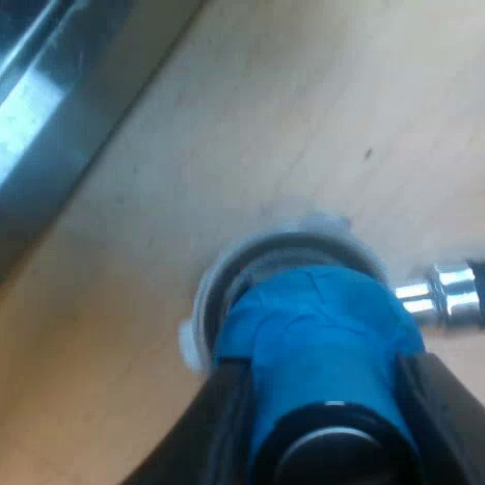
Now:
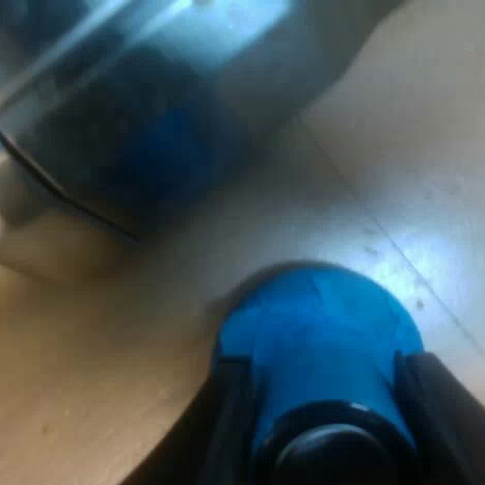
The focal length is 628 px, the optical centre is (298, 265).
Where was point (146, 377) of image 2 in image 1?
out of view
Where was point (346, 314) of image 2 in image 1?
moved
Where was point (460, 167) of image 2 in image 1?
[85, 404]
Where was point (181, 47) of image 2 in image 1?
out of view
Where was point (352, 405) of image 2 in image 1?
moved
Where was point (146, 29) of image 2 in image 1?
out of view
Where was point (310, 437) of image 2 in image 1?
moved
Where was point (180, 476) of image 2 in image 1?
on the gripper
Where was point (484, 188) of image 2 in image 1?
[109, 412]
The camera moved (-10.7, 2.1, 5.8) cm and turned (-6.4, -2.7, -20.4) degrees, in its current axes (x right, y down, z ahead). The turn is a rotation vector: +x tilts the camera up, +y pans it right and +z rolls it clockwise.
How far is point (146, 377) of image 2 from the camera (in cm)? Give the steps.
Same point in image 1: out of view, so can't triangulate
Depth by eye ≈ 15.1 cm
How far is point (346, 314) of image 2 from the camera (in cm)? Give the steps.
Same point in image 1: it moved, so can't triangulate
Depth by eye ≈ 12.4 cm
